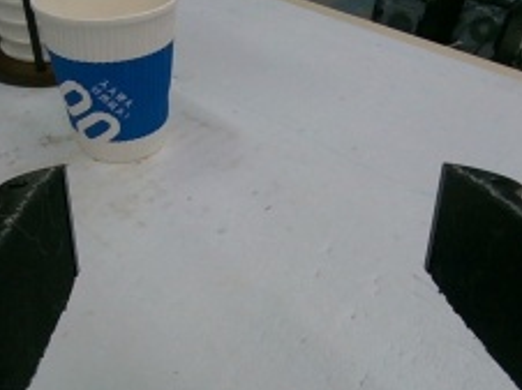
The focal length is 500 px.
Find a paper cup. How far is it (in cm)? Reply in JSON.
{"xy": [81, 24], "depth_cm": 24.2}
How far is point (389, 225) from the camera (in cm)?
27.3
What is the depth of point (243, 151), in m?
0.322
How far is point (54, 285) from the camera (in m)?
0.099
